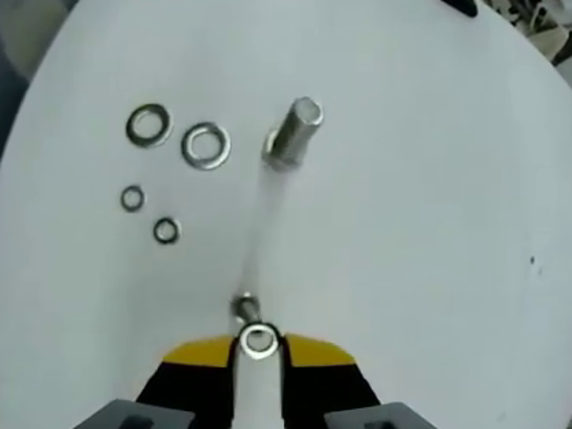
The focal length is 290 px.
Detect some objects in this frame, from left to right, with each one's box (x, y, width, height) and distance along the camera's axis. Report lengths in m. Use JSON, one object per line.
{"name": "small metal bolt", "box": [230, 292, 31, 33], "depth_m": 0.186}
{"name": "small metal bolt", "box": [263, 97, 61, 74], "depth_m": 0.181}

